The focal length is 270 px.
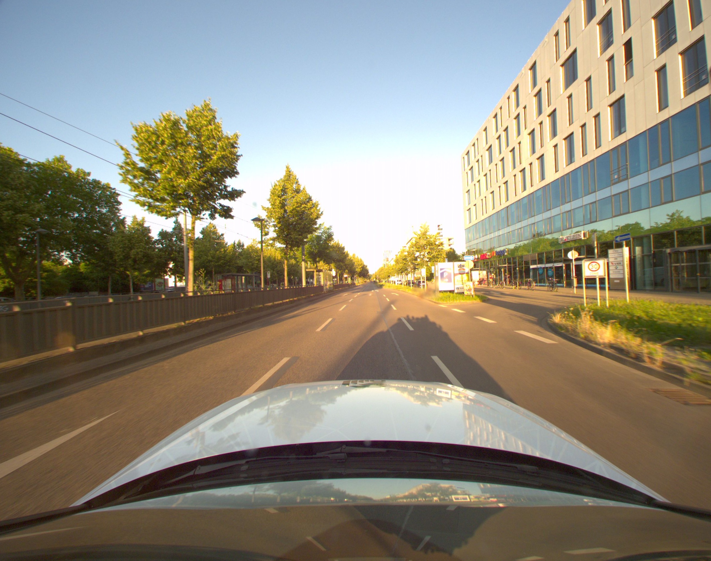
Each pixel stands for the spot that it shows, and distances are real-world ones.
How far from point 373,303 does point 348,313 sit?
5.08 m

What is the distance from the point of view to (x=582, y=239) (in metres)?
23.5

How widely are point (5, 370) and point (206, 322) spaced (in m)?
4.70

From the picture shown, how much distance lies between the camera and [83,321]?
5.10m

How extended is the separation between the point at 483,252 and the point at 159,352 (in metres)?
46.3

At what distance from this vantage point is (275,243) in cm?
1901

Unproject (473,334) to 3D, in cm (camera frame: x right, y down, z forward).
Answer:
(306, 148, 723)

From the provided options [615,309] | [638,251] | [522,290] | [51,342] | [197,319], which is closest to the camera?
[51,342]

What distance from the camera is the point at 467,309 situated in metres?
12.7

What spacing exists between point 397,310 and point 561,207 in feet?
76.1

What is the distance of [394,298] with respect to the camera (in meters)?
21.9

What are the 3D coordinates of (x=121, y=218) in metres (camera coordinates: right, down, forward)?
(-27.25, -6.79, 30.38)

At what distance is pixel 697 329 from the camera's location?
16.8ft

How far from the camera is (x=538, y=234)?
29.9 meters

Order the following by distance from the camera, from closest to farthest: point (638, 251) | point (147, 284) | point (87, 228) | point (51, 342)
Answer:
point (51, 342)
point (638, 251)
point (87, 228)
point (147, 284)

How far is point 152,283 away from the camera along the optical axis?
194ft

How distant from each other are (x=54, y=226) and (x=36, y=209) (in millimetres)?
3563

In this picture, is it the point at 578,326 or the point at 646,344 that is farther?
the point at 578,326

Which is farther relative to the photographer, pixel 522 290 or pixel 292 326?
pixel 522 290

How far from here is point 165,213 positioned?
8.61 meters

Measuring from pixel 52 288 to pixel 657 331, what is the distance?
64270mm

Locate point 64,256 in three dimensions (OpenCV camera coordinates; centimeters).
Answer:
(-3563, -263, 3201)

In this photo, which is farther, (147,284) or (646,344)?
(147,284)
